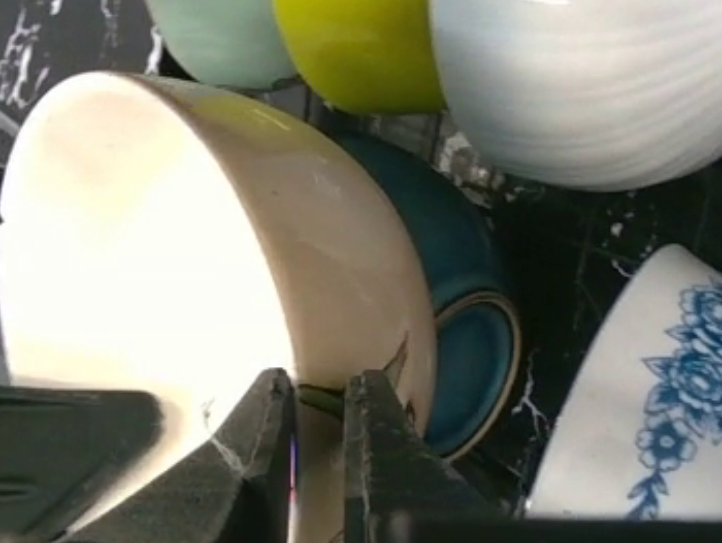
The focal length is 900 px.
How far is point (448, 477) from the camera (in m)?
0.10
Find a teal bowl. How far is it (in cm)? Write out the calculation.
Location: (446, 226)
Edges: (404, 151), (487, 430)
Span in the image = √((487 − 404)² + (430 − 151)²) = 291 px
Real span ≈ 9.1 cm
Depth = focal length × real span / span in the image = 900 × 9.1 / 291 = 28.1 cm
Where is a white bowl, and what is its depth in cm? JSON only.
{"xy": [659, 23], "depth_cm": 18.1}
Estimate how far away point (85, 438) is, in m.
0.22
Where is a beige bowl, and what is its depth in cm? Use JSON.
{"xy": [203, 250], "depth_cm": 21.1}
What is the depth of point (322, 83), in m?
0.26
